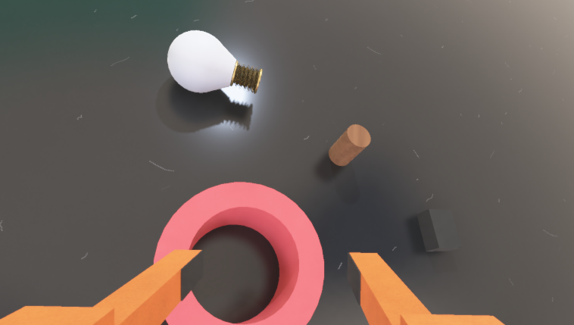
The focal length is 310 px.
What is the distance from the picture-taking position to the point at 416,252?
1.012 ft

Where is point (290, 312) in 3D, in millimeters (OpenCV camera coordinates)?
(2, 98, 201)

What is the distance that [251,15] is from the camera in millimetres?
386

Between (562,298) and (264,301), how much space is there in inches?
13.62

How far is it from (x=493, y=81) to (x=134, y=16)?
0.526 metres

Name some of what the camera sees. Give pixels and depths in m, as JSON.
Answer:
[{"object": "bulb", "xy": [207, 64], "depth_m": 0.271}, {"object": "cylinder", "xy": [349, 145], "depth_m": 0.295}]

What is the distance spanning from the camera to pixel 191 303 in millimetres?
185

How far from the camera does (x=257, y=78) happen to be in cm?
29.8

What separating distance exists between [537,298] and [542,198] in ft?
0.475

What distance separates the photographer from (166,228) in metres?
0.200

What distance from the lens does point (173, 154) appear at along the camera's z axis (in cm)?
27.4

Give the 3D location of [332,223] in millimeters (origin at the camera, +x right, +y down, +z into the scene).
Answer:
(43, 59, 293)

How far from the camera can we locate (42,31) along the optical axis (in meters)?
0.287

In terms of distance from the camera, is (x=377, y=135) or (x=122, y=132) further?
(x=377, y=135)

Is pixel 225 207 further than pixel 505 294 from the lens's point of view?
No

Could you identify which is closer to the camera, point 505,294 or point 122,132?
point 122,132

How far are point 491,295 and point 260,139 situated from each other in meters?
0.287

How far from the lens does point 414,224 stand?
1.060ft
